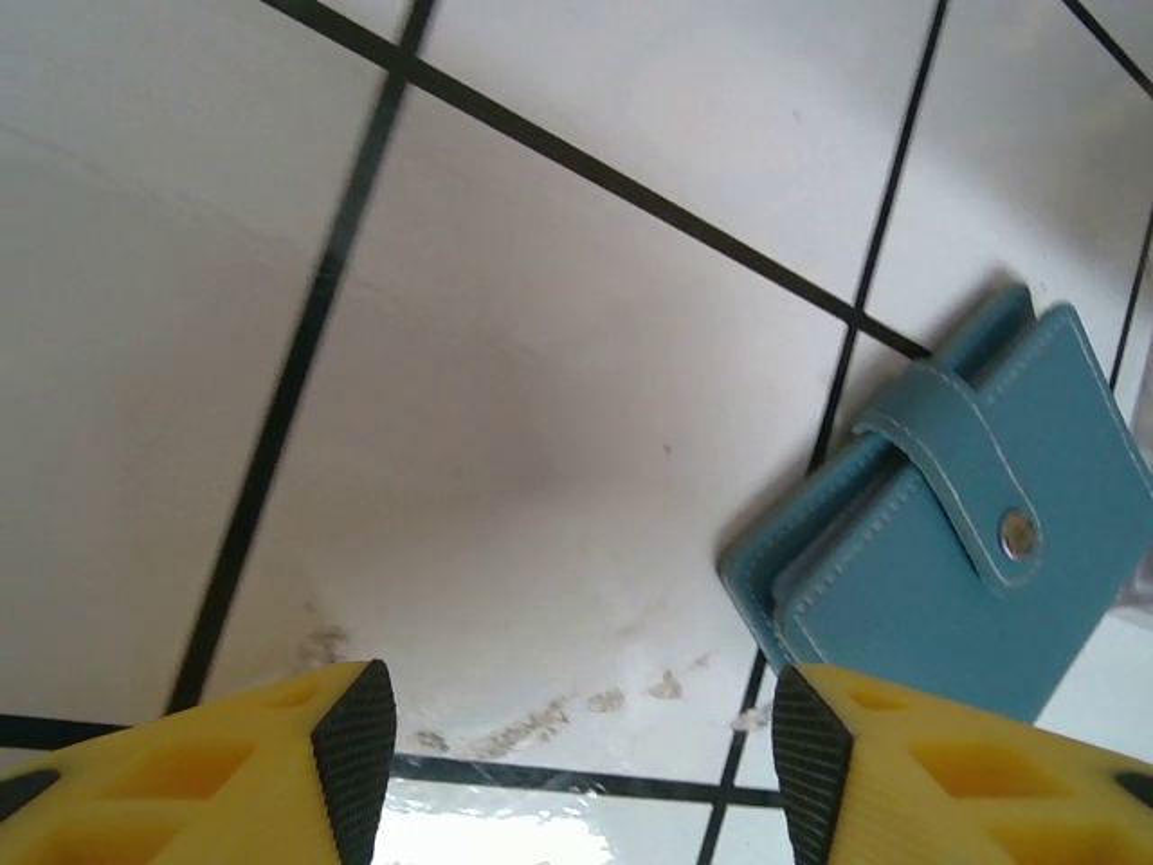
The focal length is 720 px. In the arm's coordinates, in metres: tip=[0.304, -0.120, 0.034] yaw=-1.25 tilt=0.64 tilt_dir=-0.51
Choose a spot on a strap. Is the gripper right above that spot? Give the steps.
Strap: at (957, 473)
Where the gripper would land: (505, 639)
Error right in the picture ≈ 0.086 m
Error up in the picture ≈ 0.025 m
Picture right, in the arm's axes = (cos(yaw), sin(yaw)) = (cos(-1.25), sin(-1.25)) = (0.315, -0.949)
Picture up, in the arm's axes = (-sin(yaw), cos(yaw)) = (0.949, 0.315)
Move = error right · picture right + error up · picture up = 0.086 · (0.315, -0.949) + 0.025 · (0.949, 0.315) = (0.051, -0.074) m
Target = tip + move = (0.304, -0.120) + (0.051, -0.074) = (0.355, -0.194) m
Length of the move = √(0.051² + (-0.074)²) = 0.090 m
Lined up (within 0.02 m)? 0.090 ≥ 0.02, so no
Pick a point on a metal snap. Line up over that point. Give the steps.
Metal snap: at (1022, 530)
Where the gripper would land: (505, 639)
Error right in the picture ≈ 0.105 m
Error up in the picture ≈ 0.012 m
Picture right, in the arm's axes = (cos(yaw), sin(yaw)) = (cos(-1.25), sin(-1.25)) = (0.315, -0.949)
Picture up, in the arm's axes = (-sin(yaw), cos(yaw)) = (0.949, 0.315)
Move = error right · picture right + error up · picture up = 0.105 · (0.315, -0.949) + 0.012 · (0.949, 0.315) = (0.044, -0.096) m
Target = tip + move = (0.304, -0.120) + (0.044, -0.096) = (0.348, -0.216) m
Length of the move = √(0.044² + (-0.096)²) = 0.106 m
Lined up before moving (within 0.02 m)? 0.106 ≥ 0.02, so no
